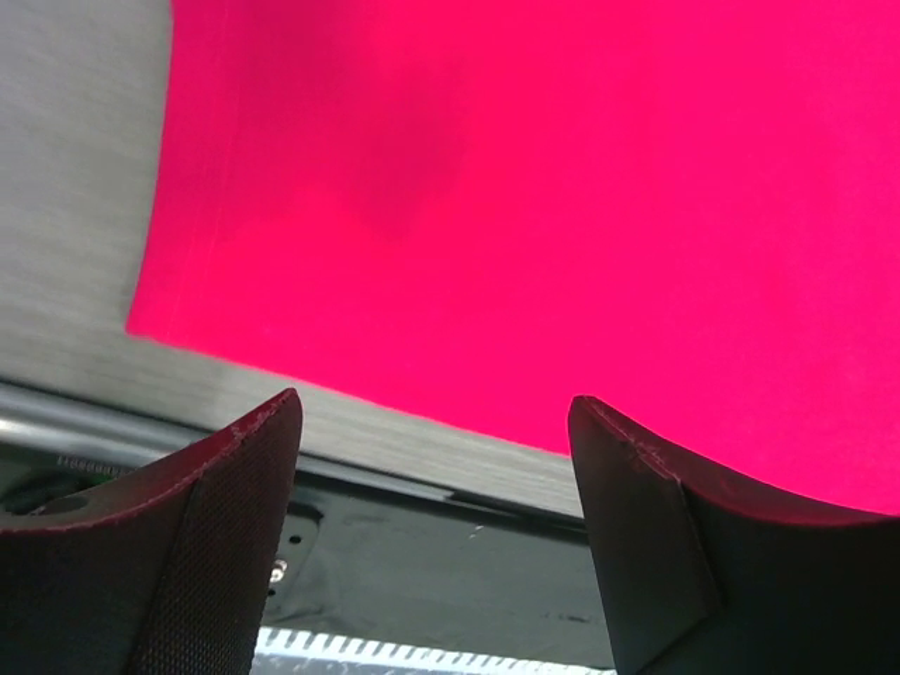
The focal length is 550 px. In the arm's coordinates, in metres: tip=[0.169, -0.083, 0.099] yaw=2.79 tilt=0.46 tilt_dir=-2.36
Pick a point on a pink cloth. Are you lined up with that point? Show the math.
Pink cloth: pixel (464, 214)
Spot straight below the gripper: (396, 290)
Error right in the image ≈ 0.027 m
Error up in the image ≈ 0.031 m
Image right, in the arm's axes = (cos(yaw), sin(yaw)) = (cos(2.79), sin(2.79)) = (-0.939, 0.344)
Image up, in the arm's axes = (-sin(yaw), cos(yaw)) = (-0.344, -0.939)
Move = error right × image right + error up × image up = 0.027 × (-0.939, 0.344) + 0.031 × (-0.344, -0.939) = (-0.036, -0.020) m
New position = tip + move = (0.169, -0.083) + (-0.036, -0.020) = (0.133, -0.103) m
Length of the move = √((-0.036)² + (-0.020)²) = 0.041 m
Lined up (within 0.02 m)? 0.041 ≥ 0.02, so no
